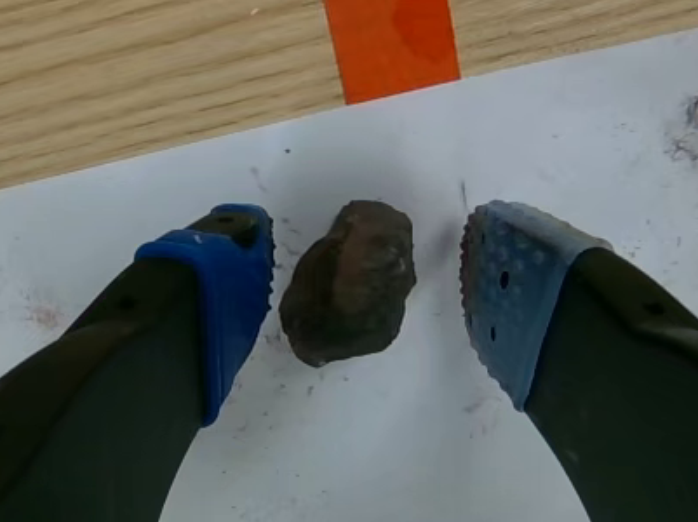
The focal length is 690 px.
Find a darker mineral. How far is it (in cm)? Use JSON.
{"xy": [342, 310], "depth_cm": 11.6}
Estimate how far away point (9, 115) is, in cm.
11.7
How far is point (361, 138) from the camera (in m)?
0.118
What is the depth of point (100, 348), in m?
0.086
